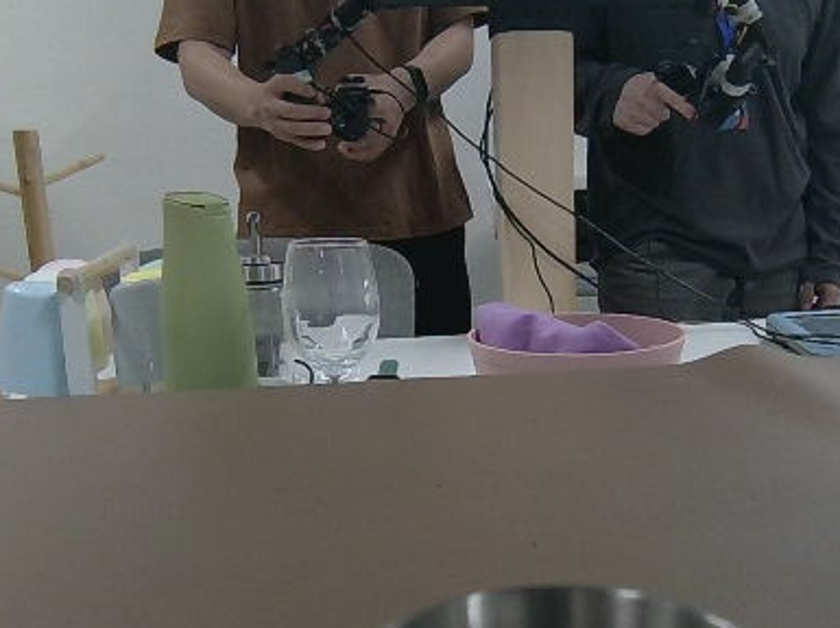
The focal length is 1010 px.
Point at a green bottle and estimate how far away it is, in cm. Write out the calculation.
Position in the image: (208, 341)
Edge pixels: (162, 291), (245, 289)
Size in the image = √((245 − 162)² + (291 − 289)²) = 83 px
Actual size ≈ 5.9 cm
Distance = focal length × actual size / size in the image = 1010 × 5.9 / 83 = 71.8 cm
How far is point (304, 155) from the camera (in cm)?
162.6
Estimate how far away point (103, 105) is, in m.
2.400
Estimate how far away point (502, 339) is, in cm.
92.1
